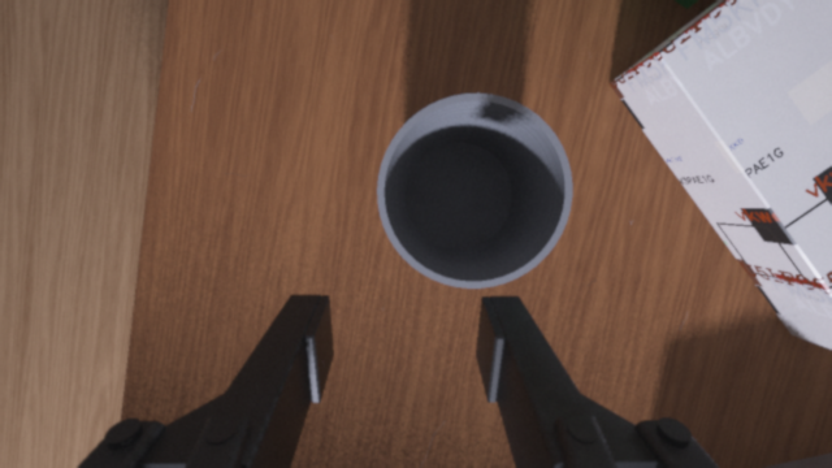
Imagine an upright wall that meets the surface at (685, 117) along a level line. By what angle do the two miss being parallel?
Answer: 0°
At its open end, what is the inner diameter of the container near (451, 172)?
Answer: 63 mm
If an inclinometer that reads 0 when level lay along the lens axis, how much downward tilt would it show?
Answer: 84°
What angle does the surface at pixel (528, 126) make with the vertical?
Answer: 1°
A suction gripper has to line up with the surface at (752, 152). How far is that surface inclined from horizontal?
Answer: 0°
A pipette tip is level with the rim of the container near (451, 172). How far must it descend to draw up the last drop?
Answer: 87 mm
